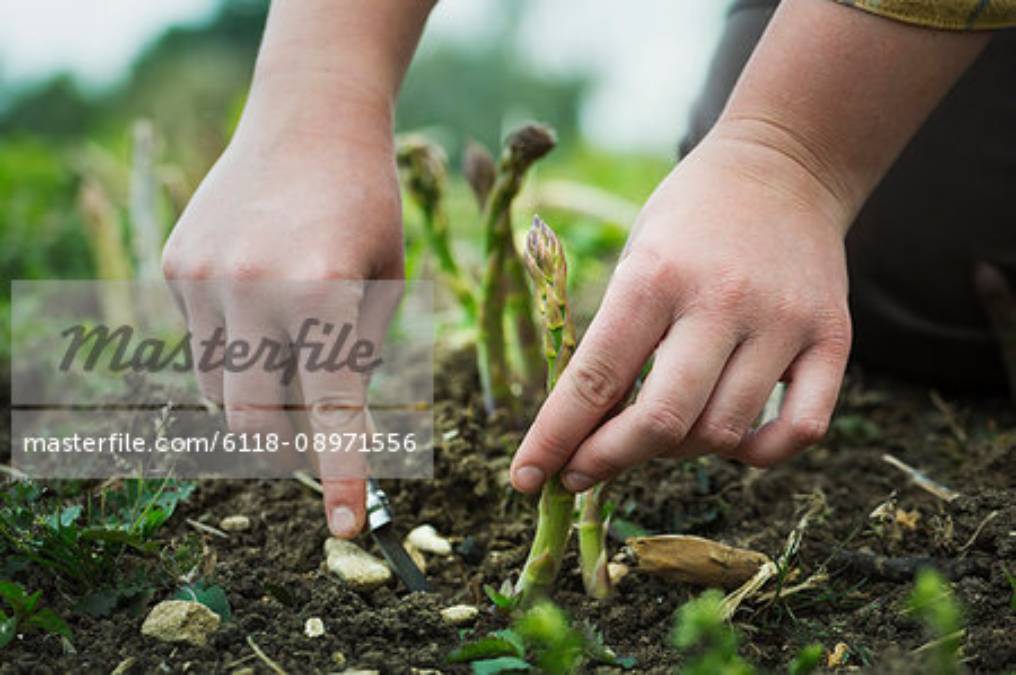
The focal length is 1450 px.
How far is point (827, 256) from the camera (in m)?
0.623
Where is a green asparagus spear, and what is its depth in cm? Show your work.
Pixel: (554, 493)
Endpoints: (536, 217), (590, 592)
Apparent size = √((590 - 536)² + (592 - 217)²) = 379 px
Physical size ≈ 16.3 cm
Distance from the camera = focal length · physical size / apparent size = 1450 · 16.3 / 379 = 62.4 cm
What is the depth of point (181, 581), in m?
0.635
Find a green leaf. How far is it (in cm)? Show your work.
Pixel: (488, 649)
Endpoints: (448, 655), (520, 642)
Apparent size = √((520 - 448)² + (655 - 642)²) = 73 px
Physical size ≈ 2.9 cm
Distance from the camera = focal length · physical size / apparent size = 1450 · 2.9 / 73 = 57.6 cm
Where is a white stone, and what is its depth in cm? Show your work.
Pixel: (181, 621)
Endpoints: (145, 621), (217, 624)
Apparent size = √((217 - 145)² + (624 - 621)²) = 72 px
Physical size ≈ 3.0 cm
Distance from the camera = focal length · physical size / apparent size = 1450 · 3.0 / 72 = 60.4 cm
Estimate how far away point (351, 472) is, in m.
0.660
